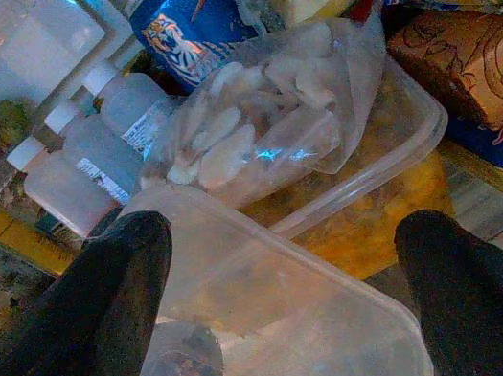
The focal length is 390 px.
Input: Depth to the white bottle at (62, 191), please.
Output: around 0.272 metres
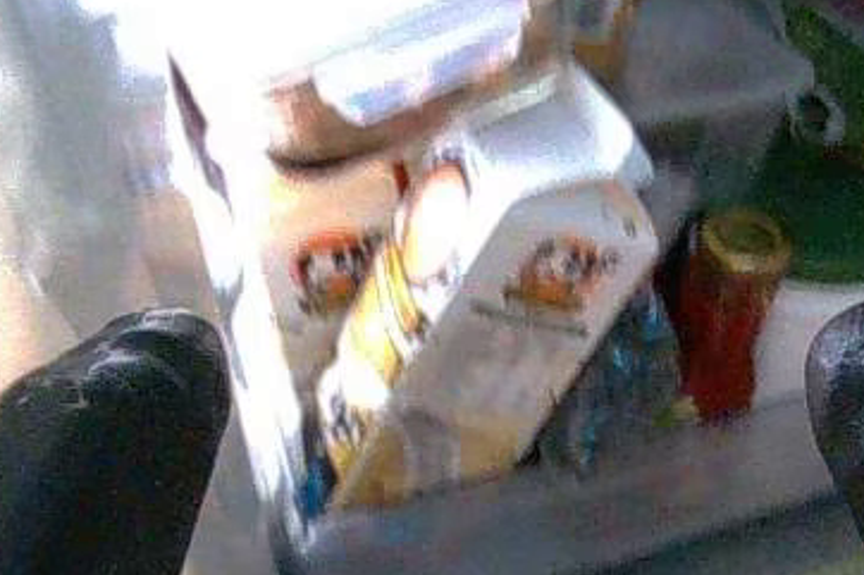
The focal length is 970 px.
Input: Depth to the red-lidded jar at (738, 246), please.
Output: around 0.396 metres
